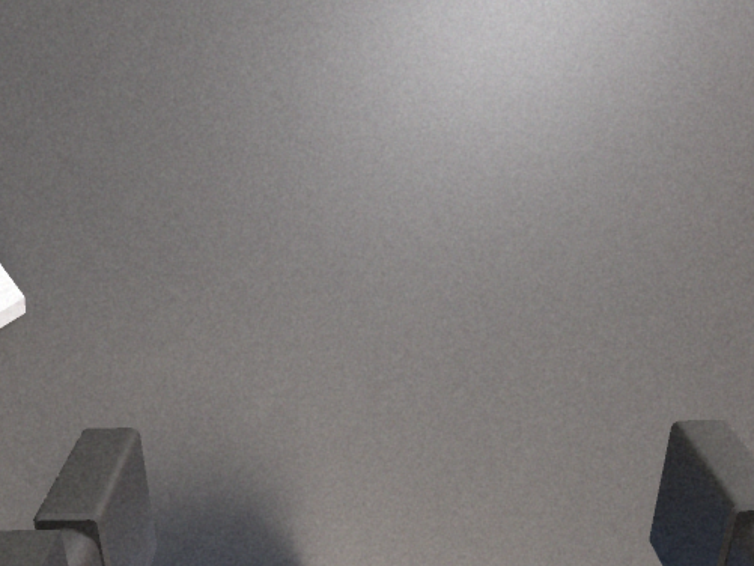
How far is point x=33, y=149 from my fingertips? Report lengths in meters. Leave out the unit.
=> 0.159
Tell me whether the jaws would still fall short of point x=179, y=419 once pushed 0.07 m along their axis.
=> Yes.
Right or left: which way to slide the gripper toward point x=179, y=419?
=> left
